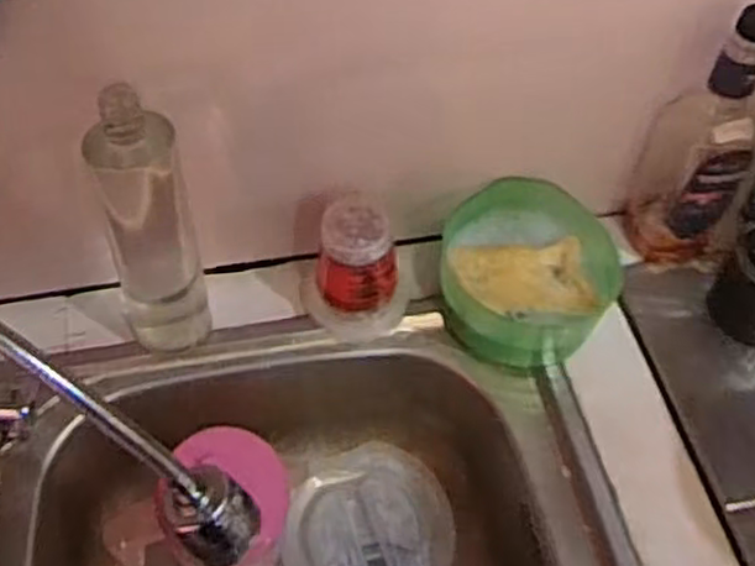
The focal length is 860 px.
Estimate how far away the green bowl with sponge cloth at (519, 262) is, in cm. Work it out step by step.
Edges: (531, 177), (531, 372)
Physical size ≈ 17.7 cm
Size in pixels = 372 - 177 = 195 px
Depth = focal length * physical size / size in pixels = 860 * 17.7 / 195 = 78.1 cm
